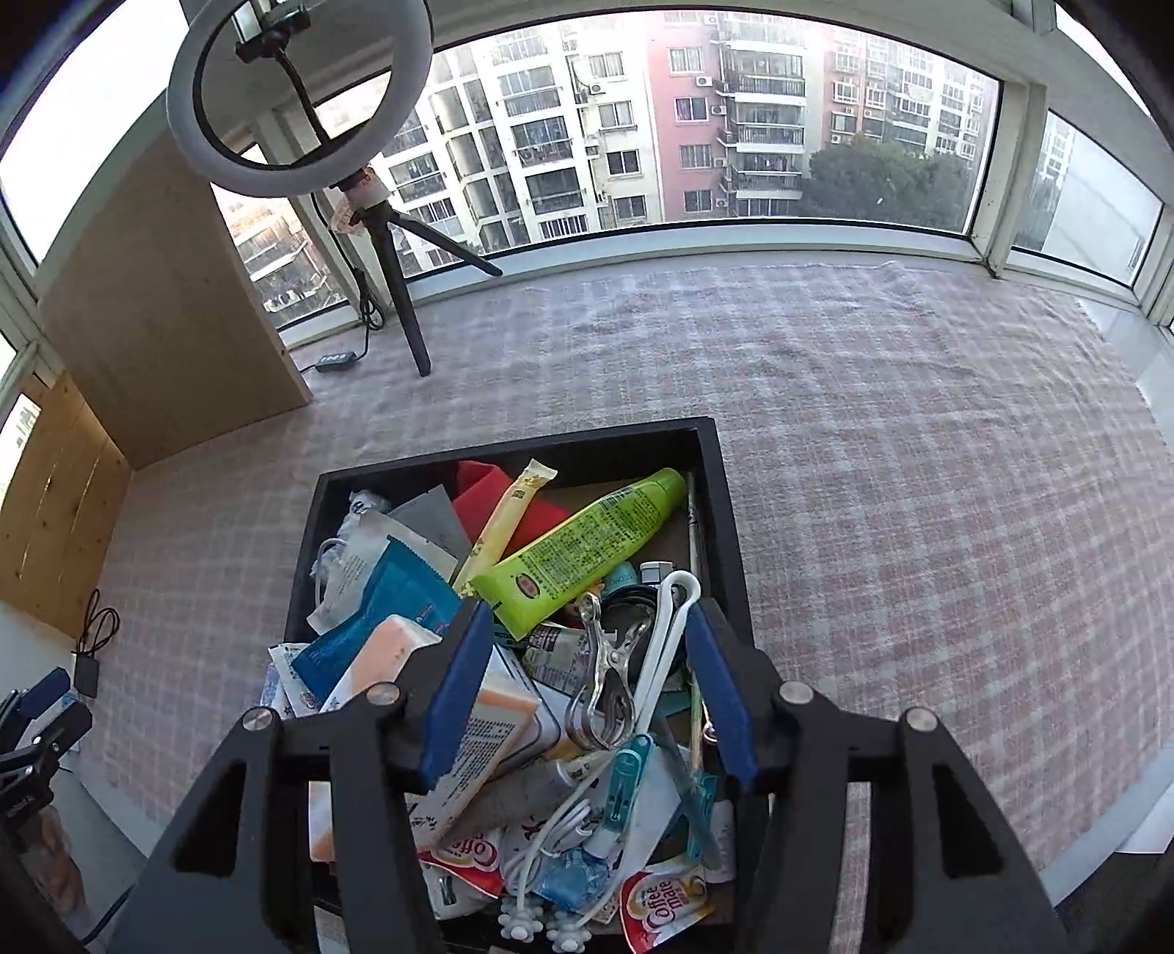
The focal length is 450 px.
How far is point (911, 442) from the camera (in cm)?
30.5
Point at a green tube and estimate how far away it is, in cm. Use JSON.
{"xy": [587, 542], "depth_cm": 27.0}
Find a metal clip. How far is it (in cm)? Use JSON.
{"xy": [602, 690], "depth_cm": 22.9}
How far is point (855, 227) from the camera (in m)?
0.439
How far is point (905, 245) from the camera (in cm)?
42.2
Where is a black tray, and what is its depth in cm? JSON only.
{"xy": [723, 514], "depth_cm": 25.8}
